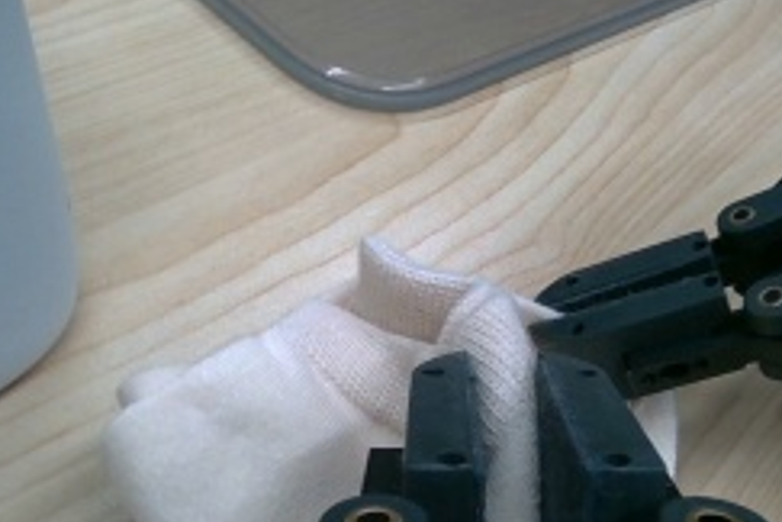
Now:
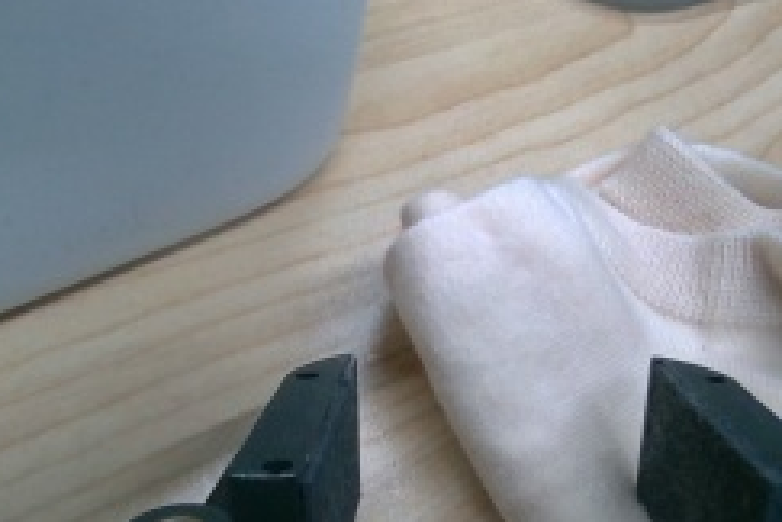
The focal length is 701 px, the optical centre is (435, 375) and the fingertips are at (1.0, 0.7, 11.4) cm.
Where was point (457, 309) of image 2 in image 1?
[173, 491]
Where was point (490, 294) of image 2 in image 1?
[207, 469]
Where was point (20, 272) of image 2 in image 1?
out of view
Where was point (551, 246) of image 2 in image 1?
[267, 408]
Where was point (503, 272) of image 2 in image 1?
[218, 444]
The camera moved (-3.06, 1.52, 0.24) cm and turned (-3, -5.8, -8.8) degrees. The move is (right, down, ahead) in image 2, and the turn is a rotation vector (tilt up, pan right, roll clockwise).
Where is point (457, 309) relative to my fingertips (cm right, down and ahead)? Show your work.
Match in image 1: (173, 491)
Lens distortion: small
Without the rotation = (173, 491) rotated by (3, 5.8, 8.8) degrees = (241, 416)
Shift in x = 241 − 457 = -216 px
Pixels from centre = 241 − 435 = -194 px
Depth = (focal length × move right − pixels from centre × move ahead) ÷ shift = (701 × (-3.06) − (-194) × 0.24) ÷ (-216) = (-2145.06 − (-46.56)) ÷ (-216) = -2098.5 ÷ (-216) = 9.7 cm
Right of the camera = (x − centre x) × depth ÷ focal length = (457 − 435) × 9.7 ÷ 701 = 0.3 cm
Down from the camera = (y − centre y) × depth ÷ focal length = (309 − 375) × 9.7 ÷ 701 = -0.9 cm
From the fingertips = (right, down, depth) − fingertips = (0.3, -0.9, 9.7) − (1.0, 0.7, 11.4) = (-0.7, -1.6, -1.7) cm
Is that point where the fingertips would close? no
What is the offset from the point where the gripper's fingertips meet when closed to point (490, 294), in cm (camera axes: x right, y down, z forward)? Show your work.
Match in image 1: (207, 469)
Lens distortion: small
Without the rotation = (207, 469) rotated by (3, 5.8, 8.8) degrees = (275, 400)
Shift in x = 275 − 490 = -215 px
Pixels from centre = 275 − 435 = -160 px
Depth = (focal length × move right − pixels from centre × move ahead) ÷ shift = (701 × (-3.06) − (-160) × 0.24) ÷ (-215) = (-2145.06 − (-38.4)) ÷ (-215) = -2106.66 ÷ (-215) = 9.8 cm
Right of the camera = (x − centre x) × depth ÷ focal length = (490 − 435) × 9.8 ÷ 701 = 0.8 cm
Down from the camera = (y − centre y) × depth ÷ focal length = (294 − 375) × 9.8 ÷ 701 = -1.1 cm
From the fingertips = (right, down, depth) − fingertips = (0.8, -1.1, 9.8) − (1.0, 0.7, 11.4) = (-0.2, -1.8, -1.6) cm
Is that point where the fingertips would close? no
